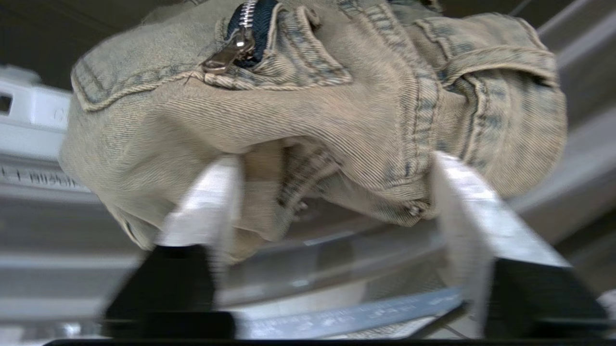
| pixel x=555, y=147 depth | 4.7 in |
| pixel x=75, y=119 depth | 4.4 in |
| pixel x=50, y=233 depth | 6.3 in |
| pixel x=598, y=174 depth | 6.7 in |
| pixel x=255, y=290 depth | 7.8 in |
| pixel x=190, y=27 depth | 4.6 in |
